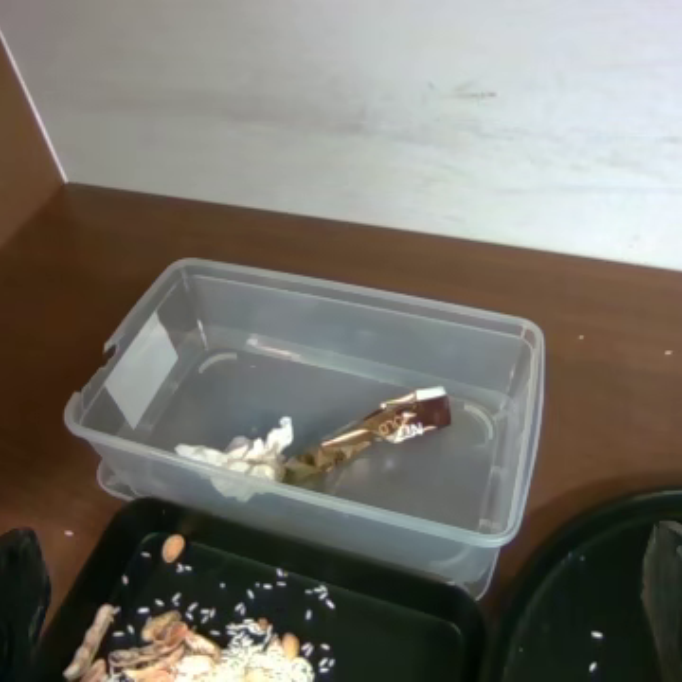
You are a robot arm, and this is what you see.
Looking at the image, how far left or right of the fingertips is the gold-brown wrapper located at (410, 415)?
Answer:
Right: 4.9 cm.
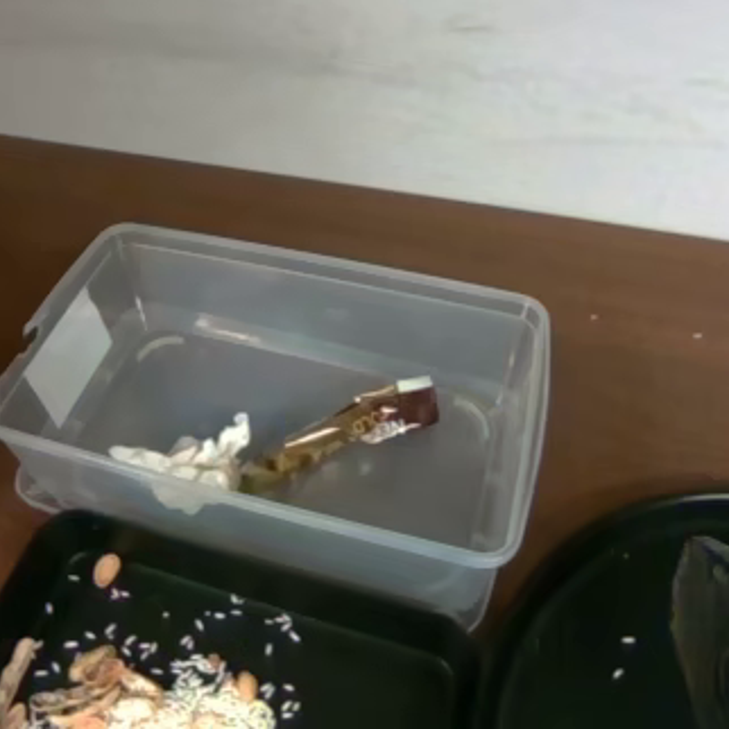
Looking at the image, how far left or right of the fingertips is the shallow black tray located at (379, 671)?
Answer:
Right: 3.2 cm.
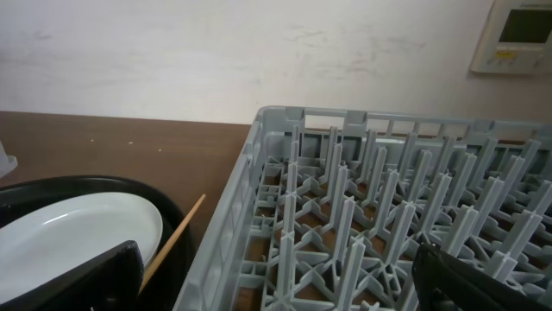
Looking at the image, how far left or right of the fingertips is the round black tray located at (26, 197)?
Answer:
Left: 33.5 cm.
